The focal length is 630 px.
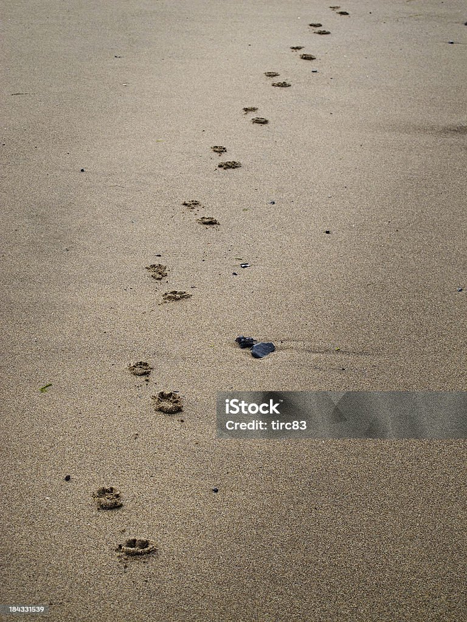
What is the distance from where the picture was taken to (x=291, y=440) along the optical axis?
2582 millimetres

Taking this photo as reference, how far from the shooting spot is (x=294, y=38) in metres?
7.10

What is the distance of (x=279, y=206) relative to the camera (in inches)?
164

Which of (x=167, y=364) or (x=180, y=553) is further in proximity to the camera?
(x=167, y=364)

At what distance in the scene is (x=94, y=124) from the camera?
16.6ft

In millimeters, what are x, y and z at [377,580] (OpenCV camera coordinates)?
(475, 890, 2082)

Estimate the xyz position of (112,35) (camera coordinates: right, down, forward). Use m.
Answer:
(-1.31, -3.00, 6.85)

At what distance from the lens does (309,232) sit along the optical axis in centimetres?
391

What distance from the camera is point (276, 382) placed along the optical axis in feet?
9.27

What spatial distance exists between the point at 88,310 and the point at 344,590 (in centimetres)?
183

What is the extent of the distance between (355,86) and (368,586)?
16.4ft

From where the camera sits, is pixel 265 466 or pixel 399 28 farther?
pixel 399 28

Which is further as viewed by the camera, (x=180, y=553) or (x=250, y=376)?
(x=250, y=376)

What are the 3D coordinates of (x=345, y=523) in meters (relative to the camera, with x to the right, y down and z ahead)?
(0.40, 0.76, 2.25)

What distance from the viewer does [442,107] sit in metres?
5.70

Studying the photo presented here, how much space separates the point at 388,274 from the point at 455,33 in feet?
18.1

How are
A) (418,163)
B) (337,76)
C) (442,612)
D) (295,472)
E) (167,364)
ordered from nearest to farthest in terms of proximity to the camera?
(442,612) < (295,472) < (167,364) < (418,163) < (337,76)

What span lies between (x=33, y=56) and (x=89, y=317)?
4.25 metres

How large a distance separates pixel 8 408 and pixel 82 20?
598cm

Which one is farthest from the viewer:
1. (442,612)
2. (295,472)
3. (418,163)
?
(418,163)

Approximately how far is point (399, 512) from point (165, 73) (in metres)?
4.96

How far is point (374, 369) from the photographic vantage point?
9.57 feet

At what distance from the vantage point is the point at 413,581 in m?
2.08
